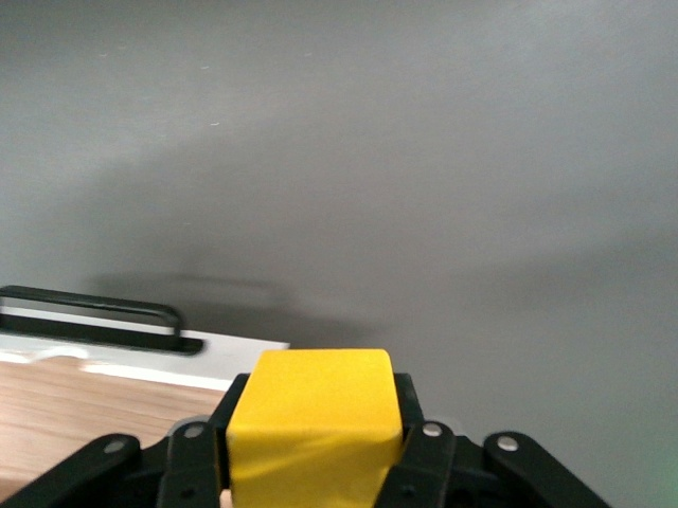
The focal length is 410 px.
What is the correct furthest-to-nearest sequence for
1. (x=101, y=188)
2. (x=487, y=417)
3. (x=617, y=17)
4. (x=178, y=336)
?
(x=487, y=417) → (x=101, y=188) → (x=617, y=17) → (x=178, y=336)

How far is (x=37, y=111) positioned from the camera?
43.4 cm

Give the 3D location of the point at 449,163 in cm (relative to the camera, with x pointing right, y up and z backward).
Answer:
(11.4, 9.7, -43.2)

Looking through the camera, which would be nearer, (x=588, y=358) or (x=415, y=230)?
(x=415, y=230)

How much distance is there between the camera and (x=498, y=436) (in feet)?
0.36

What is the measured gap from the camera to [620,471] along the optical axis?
51.6 centimetres

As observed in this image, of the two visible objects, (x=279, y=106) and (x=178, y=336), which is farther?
(x=279, y=106)

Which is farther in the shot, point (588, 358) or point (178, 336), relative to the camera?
point (588, 358)

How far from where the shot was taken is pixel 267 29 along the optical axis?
0.41 metres

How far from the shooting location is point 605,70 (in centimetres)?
40.4

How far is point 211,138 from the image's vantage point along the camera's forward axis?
1.425 feet

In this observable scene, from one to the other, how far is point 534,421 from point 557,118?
1.174 ft

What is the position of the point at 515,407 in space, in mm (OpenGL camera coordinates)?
(213, -187, -499)

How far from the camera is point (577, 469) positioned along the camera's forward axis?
517 millimetres

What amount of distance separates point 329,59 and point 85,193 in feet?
1.00

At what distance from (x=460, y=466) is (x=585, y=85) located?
1.428 ft

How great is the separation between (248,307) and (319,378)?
36.2 cm

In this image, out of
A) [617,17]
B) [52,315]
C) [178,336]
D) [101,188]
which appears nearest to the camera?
[178,336]

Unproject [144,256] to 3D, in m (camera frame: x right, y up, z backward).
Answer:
(-0.227, -0.001, -0.469)

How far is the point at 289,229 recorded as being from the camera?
45.5cm

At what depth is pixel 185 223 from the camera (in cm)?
45.8

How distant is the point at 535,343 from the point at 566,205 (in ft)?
0.53

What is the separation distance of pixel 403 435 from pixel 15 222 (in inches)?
21.03
